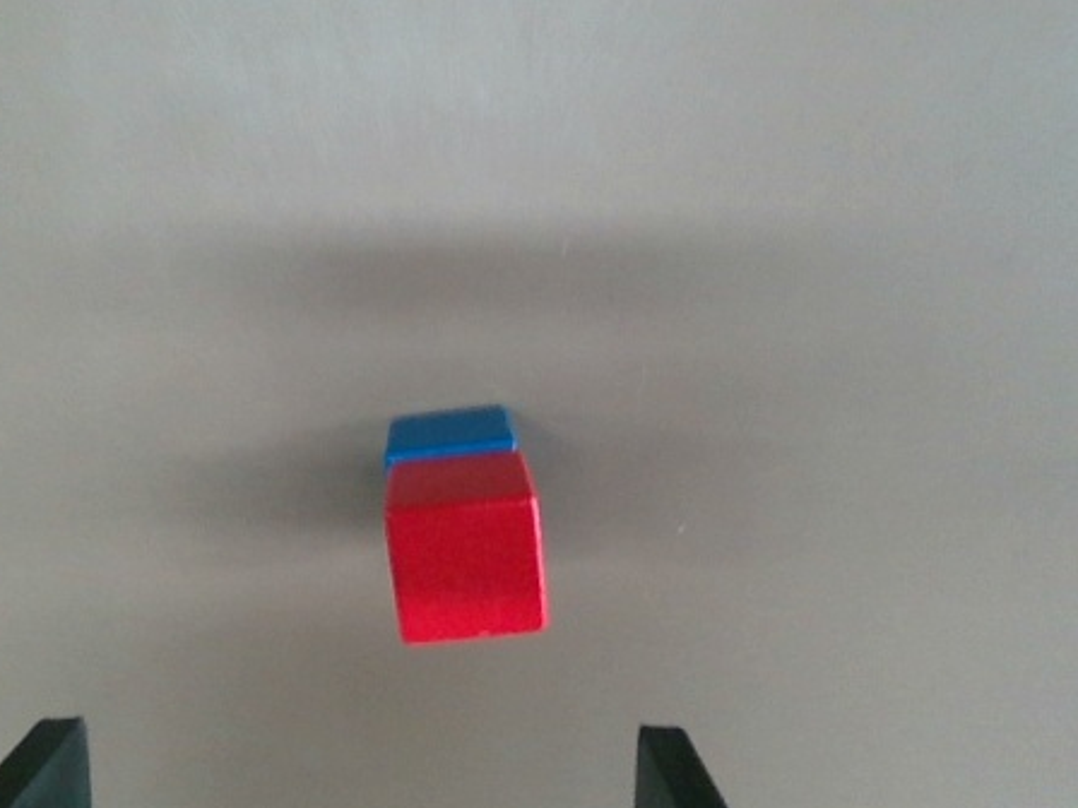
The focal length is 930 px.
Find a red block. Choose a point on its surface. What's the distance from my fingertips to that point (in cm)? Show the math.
Where the fingertips would meet: at (370, 744), depth: about 16.4 cm
Red block: at (470, 547), depth: about 29.6 cm
Forward = object depth - fingertip depth = 29.6 - 16.4 = 13.2 cm
Right of the fingertips: about 2.3 cm
Down from the fingertips: about -1.5 cm
Distance = sqrt(forward^2 + right^2 + down^2) = sqrt(13.2^2 + 2.3^2 + (-1.5)^2) = 13.5 cm
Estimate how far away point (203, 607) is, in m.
0.414
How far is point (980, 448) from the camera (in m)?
0.394
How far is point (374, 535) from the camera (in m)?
0.405
